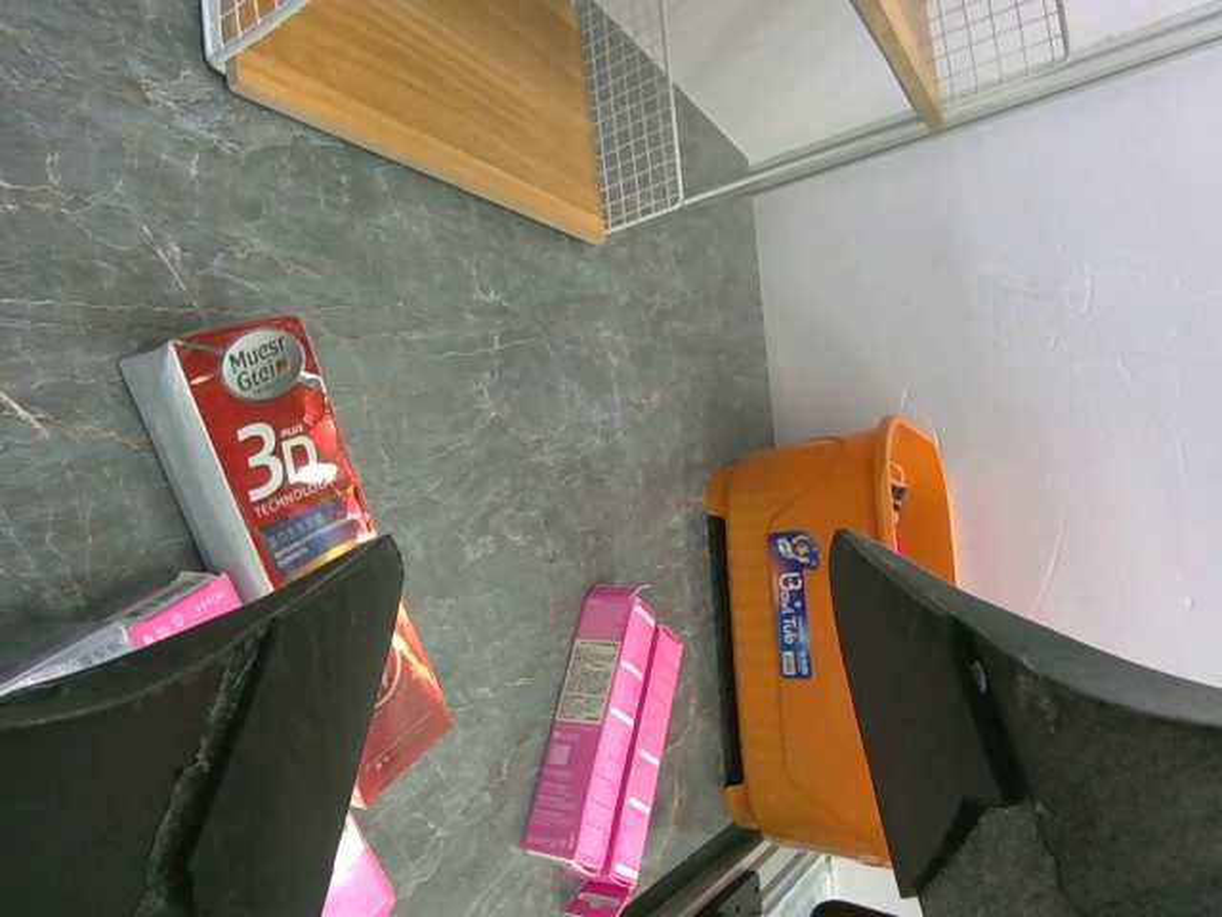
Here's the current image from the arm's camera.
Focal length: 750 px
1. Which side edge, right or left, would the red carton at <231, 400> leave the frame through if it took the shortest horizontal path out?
left
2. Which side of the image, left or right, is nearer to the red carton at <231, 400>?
left
